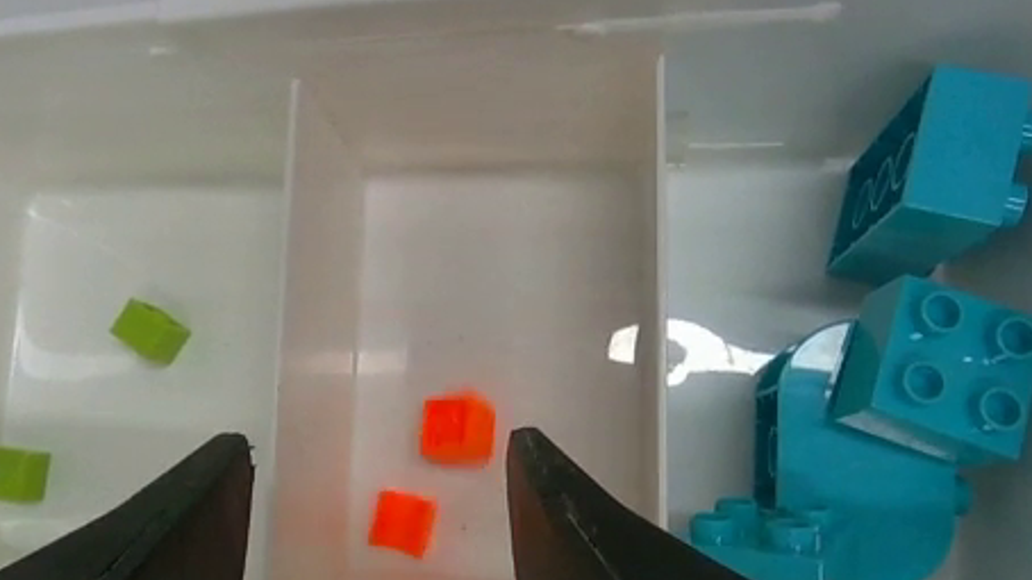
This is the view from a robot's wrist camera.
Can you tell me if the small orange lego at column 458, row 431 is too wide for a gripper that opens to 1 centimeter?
Yes
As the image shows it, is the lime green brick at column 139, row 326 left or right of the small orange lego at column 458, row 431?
Left
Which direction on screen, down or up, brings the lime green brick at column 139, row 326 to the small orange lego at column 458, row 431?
Down
